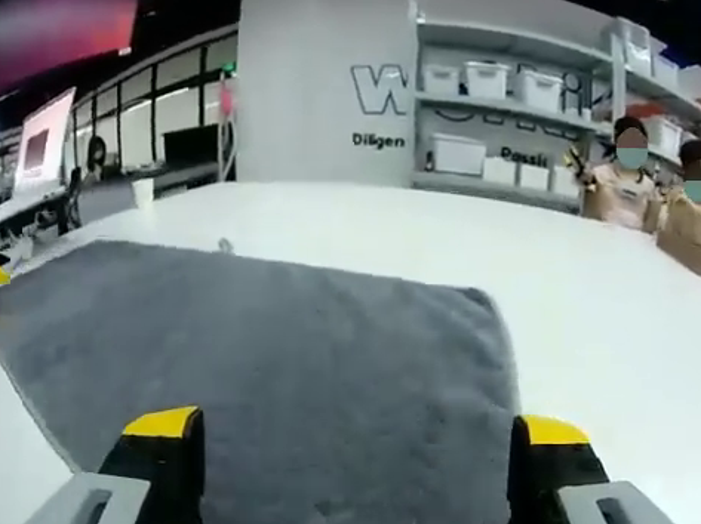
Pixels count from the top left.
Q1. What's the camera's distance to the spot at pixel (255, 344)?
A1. It's roughly 0.24 meters from the lens.

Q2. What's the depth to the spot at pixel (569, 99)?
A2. Depth: 1.97 meters.

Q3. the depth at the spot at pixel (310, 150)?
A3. 2.75 meters, roughly.

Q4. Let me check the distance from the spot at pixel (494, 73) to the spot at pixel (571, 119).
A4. Looks like 0.61 meters.

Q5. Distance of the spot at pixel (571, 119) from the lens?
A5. Estimated at 1.56 meters.

